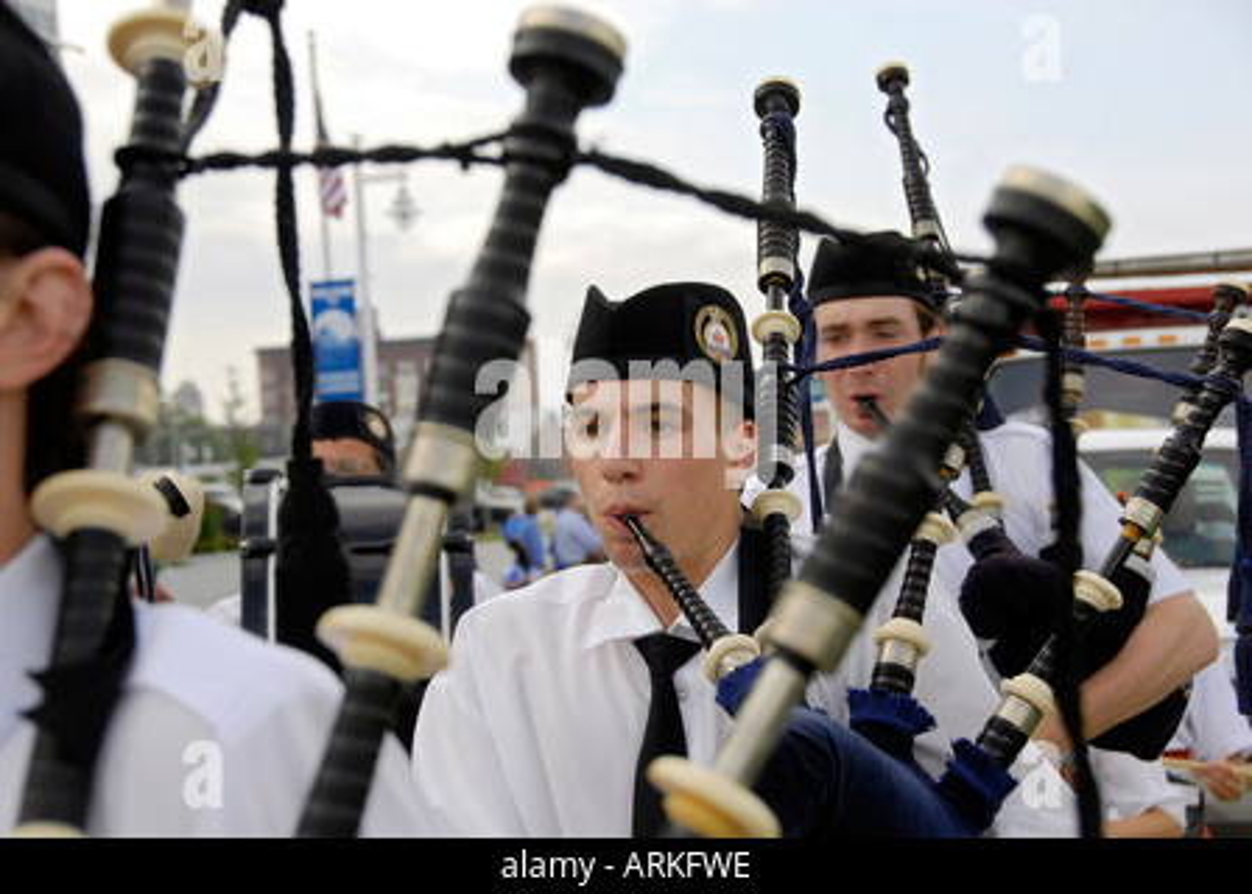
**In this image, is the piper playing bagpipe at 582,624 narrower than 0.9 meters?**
yes

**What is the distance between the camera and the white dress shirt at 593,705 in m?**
1.71 meters

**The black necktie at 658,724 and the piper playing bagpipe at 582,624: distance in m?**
0.17 meters

